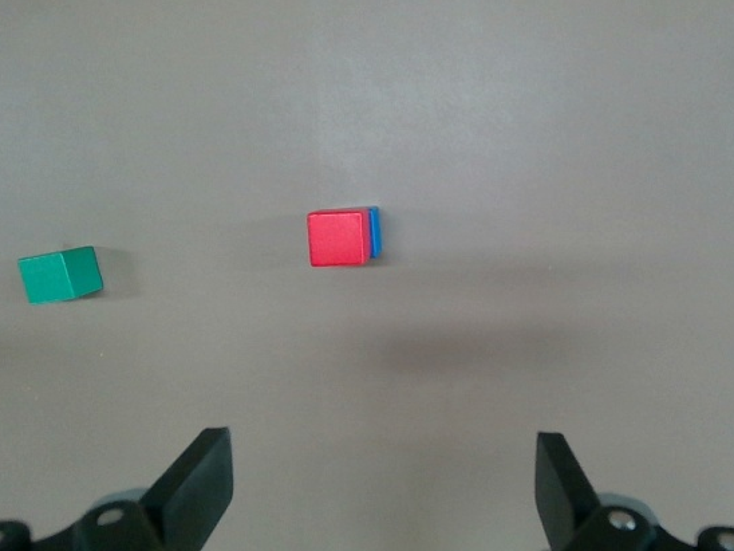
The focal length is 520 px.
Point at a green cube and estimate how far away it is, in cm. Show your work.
Location: (60, 275)
Edges: (56, 252), (65, 300)
Apparent span = √((65 − 56)² + (300 − 252)²) = 49 px
Actual span ≈ 5.0 cm
Depth = focal length × actual span ÷ apparent span = 520 × 5.0 ÷ 49 = 53.1 cm
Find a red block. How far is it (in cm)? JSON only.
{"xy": [339, 237], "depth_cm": 46.7}
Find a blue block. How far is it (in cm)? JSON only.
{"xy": [374, 232], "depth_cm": 51.6}
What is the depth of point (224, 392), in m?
0.60
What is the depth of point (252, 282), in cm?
57.7
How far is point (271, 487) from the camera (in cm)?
61.3
